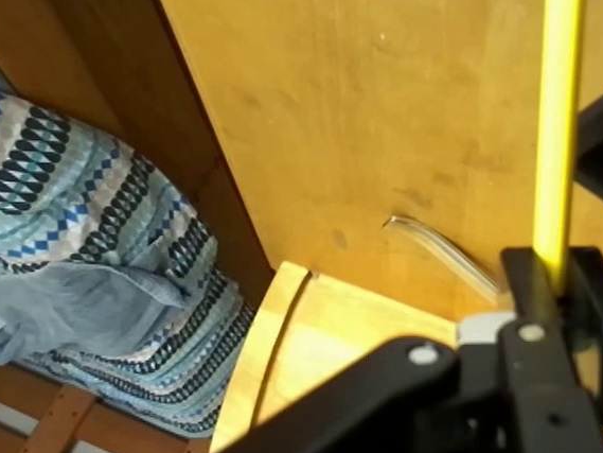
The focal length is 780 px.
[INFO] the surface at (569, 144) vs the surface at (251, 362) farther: surface at (251, 362)
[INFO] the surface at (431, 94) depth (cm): 27.7
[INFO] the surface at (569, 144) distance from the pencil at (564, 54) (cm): 1.8
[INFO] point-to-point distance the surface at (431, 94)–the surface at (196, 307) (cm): 185.6
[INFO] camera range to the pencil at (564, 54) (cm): 13.6
